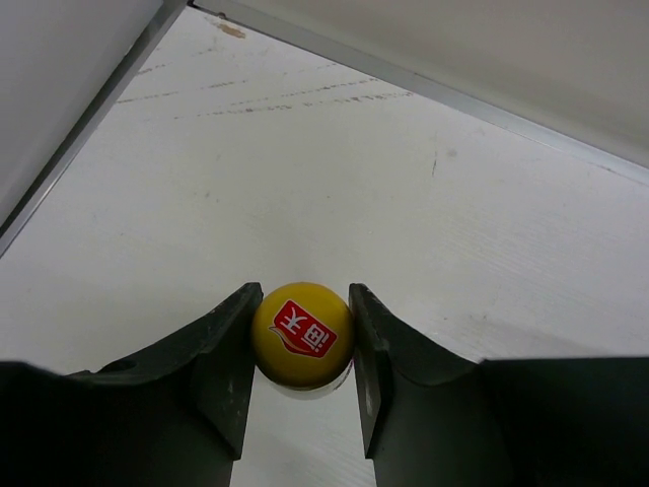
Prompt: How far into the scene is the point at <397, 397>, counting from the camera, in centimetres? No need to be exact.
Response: roughly 6 cm

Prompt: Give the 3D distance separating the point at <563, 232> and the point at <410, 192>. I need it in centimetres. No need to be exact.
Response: roughly 13 cm

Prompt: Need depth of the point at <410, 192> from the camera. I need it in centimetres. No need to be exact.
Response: roughly 34 cm

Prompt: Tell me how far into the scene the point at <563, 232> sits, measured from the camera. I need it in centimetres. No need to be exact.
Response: roughly 33 cm

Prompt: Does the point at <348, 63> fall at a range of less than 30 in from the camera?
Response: yes

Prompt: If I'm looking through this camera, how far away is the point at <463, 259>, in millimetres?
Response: roughly 326 mm

